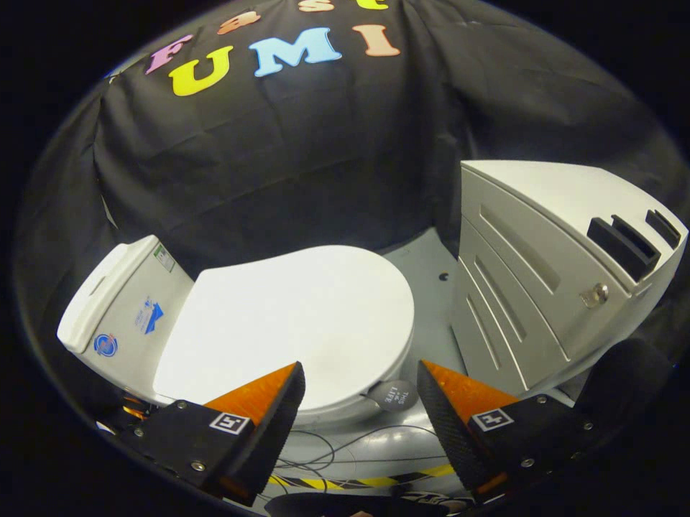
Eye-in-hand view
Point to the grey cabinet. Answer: (544, 273)
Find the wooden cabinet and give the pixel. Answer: not in this picture
